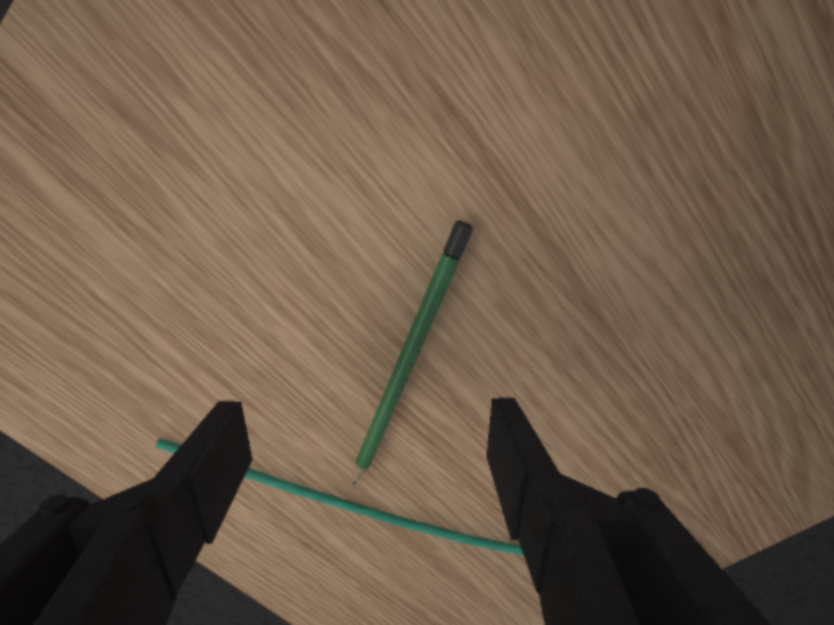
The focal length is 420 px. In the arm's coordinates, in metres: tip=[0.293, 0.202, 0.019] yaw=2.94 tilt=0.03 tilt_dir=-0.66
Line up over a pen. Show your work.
Pen: at (413, 343)
Spot straight below the gripper: (380, 356)
Gap right in the image ≈ 0.014 m
Gap up in the image ≈ 0.009 m
Image right, in the arm's axes = (cos(yaw), sin(yaw)) = (cos(2.94), sin(2.94)) = (-0.980, 0.200)
Image up, in the arm's axes = (-sin(yaw), cos(yaw)) = (-0.200, -0.980)
Move = gap right × image right + gap up × image up = 0.014 × (-0.980, 0.200) + 0.009 × (-0.200, -0.980) = (-0.016, -0.006) m
New position = tip + move = (0.293, 0.202) + (-0.016, -0.006) = (0.277, 0.196) m
Length of the move = √((-0.016)² + (-0.006)²) = 0.017 m
Lined up before the move (within 0.02 m)? 0.017 < 0.02, so yes
